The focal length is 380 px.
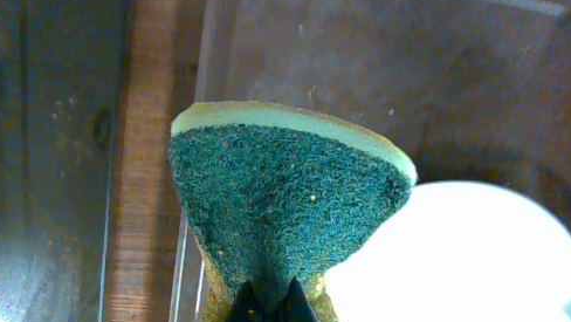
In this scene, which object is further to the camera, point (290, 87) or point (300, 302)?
point (290, 87)

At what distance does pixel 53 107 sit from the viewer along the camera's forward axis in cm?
18.0

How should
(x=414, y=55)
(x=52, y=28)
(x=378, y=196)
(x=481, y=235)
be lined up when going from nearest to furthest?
(x=378, y=196) → (x=52, y=28) → (x=414, y=55) → (x=481, y=235)

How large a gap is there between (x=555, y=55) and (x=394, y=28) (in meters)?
0.092

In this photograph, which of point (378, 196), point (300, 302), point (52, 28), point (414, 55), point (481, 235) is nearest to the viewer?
point (300, 302)

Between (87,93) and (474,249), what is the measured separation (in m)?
0.227

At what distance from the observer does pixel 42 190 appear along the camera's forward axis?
0.188 m

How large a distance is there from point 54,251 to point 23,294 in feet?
0.102

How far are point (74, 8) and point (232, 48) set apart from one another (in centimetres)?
7.5

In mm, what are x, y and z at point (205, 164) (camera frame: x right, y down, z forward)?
(-20, 1, 94)

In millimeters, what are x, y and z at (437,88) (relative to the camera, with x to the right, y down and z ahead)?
(80, -38, 203)

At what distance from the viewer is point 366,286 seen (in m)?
0.219

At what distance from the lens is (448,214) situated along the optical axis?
0.215m

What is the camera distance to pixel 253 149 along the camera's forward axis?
0.092 m

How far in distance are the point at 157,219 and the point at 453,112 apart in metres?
0.169

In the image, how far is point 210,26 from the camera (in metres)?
0.183

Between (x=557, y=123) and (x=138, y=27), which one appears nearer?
(x=138, y=27)

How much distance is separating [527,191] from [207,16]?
0.663 ft

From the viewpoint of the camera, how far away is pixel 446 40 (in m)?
0.198

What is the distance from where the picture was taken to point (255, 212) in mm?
94

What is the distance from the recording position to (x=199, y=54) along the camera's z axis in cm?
18.5

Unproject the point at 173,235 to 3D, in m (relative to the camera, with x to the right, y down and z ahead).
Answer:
(-0.061, 0.041, 0.204)

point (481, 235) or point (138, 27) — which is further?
point (481, 235)
